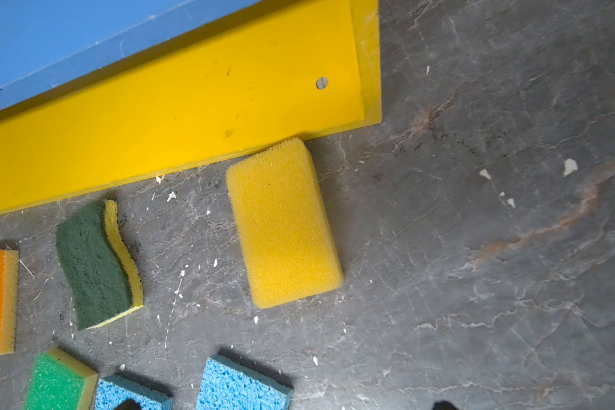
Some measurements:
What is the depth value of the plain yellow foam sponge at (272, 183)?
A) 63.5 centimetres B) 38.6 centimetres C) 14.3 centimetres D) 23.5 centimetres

D) 23.5 centimetres

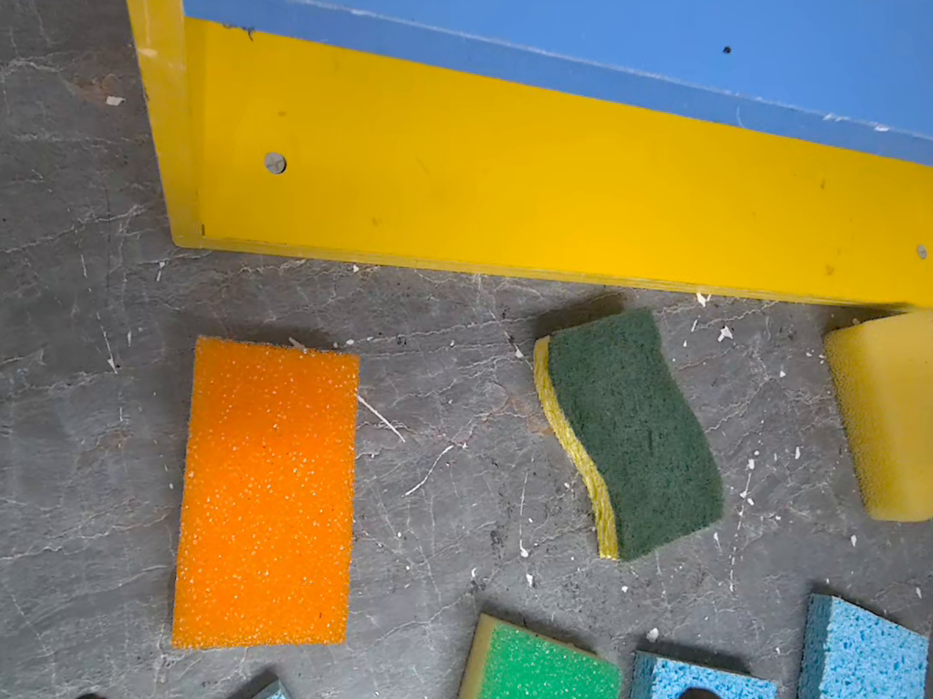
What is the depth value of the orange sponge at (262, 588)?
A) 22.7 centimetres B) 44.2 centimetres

A) 22.7 centimetres

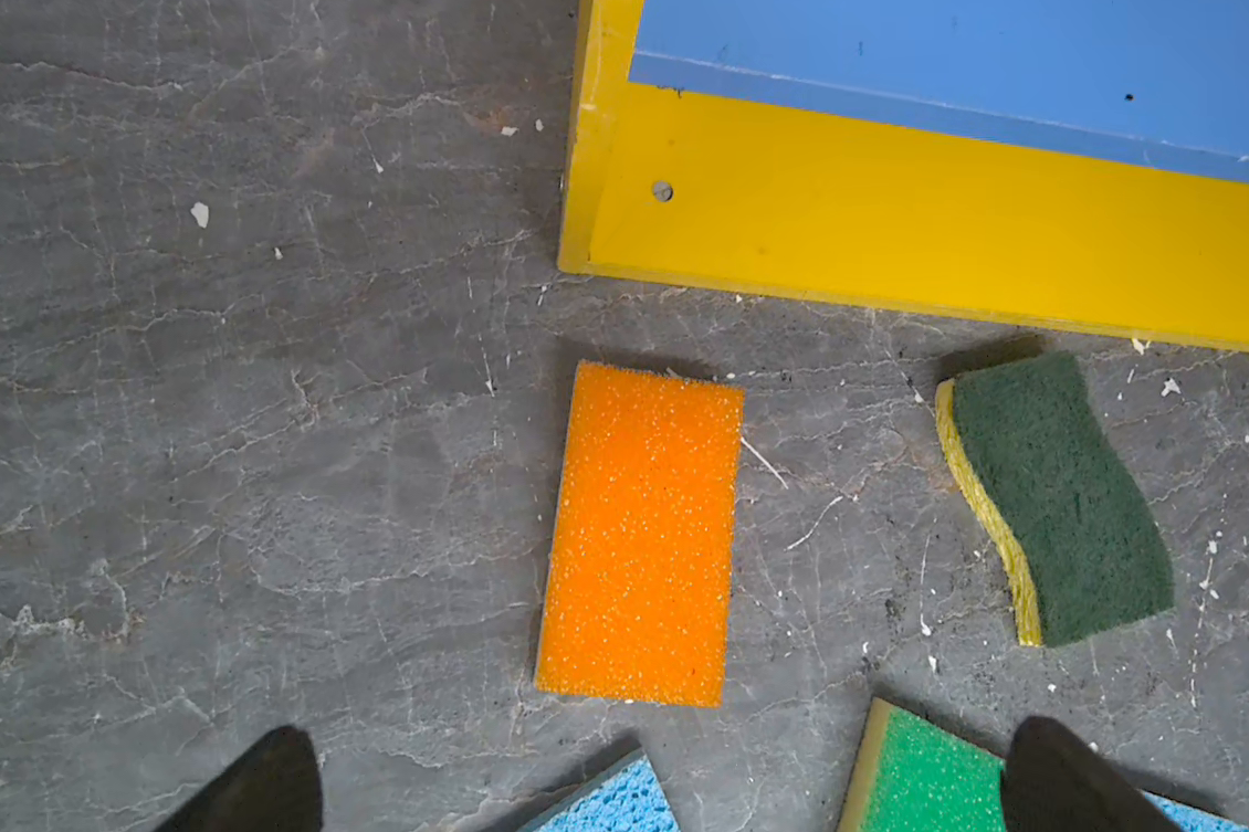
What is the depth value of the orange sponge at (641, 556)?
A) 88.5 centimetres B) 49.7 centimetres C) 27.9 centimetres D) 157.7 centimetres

C) 27.9 centimetres

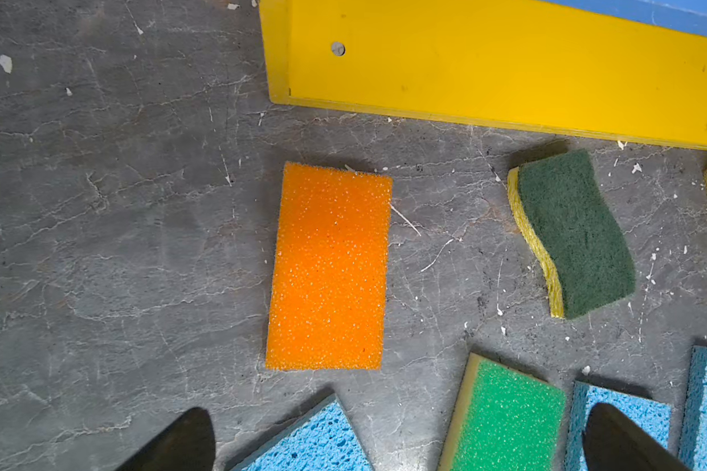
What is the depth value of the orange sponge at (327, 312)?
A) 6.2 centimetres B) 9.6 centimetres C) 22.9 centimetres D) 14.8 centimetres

C) 22.9 centimetres

